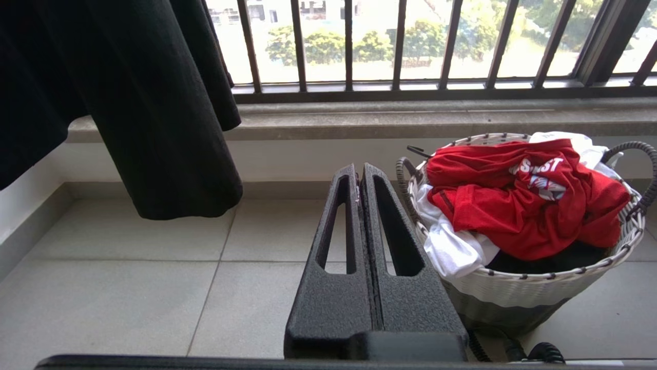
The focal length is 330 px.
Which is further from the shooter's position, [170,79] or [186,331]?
[186,331]

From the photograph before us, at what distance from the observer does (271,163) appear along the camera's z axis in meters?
0.994

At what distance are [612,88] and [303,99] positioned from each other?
32.76 inches

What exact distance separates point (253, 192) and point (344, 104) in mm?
405

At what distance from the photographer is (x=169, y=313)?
817 millimetres

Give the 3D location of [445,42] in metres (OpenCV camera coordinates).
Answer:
(0.304, -0.379, 0.855)

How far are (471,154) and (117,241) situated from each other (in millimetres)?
989

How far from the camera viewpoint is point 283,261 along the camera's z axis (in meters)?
0.916

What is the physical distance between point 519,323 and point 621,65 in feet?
2.609

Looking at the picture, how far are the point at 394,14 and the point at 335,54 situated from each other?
0.587 ft

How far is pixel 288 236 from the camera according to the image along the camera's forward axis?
0.975m

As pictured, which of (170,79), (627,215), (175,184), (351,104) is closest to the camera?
(170,79)

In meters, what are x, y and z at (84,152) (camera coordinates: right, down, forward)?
(-0.730, -0.112, 0.994)

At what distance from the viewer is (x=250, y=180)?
104.9cm

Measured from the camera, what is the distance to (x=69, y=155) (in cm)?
101.1

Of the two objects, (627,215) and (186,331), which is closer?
(627,215)

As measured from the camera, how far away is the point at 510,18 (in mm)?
794

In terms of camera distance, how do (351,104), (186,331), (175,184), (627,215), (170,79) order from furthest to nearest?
(351,104)
(186,331)
(627,215)
(175,184)
(170,79)

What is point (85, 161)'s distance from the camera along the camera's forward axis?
3.356 ft

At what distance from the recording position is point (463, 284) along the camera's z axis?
21.08 inches

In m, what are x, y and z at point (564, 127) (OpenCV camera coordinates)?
(0.621, -0.163, 0.865)

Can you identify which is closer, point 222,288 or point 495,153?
point 495,153

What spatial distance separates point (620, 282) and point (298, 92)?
3.136ft
